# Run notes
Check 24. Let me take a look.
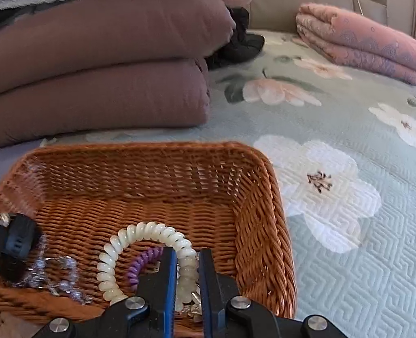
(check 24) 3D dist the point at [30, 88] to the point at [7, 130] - 9.1 centimetres
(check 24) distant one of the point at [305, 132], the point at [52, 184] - the point at [305, 132]
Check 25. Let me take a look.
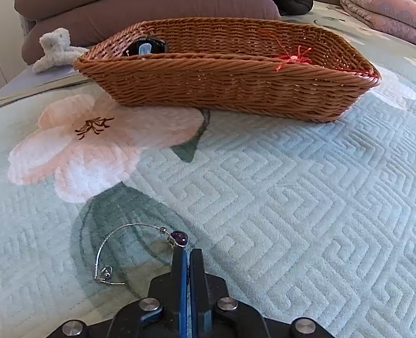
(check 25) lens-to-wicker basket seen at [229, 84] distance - 20.1 centimetres
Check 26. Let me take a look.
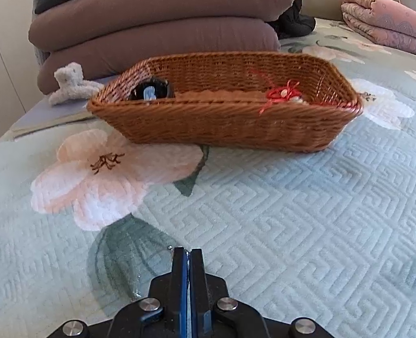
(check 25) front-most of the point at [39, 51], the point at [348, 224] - the point at [348, 224]
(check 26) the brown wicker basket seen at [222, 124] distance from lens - 23.4 centimetres
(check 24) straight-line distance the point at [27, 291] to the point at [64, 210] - 10.6 centimetres
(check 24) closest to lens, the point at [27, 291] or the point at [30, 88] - the point at [27, 291]
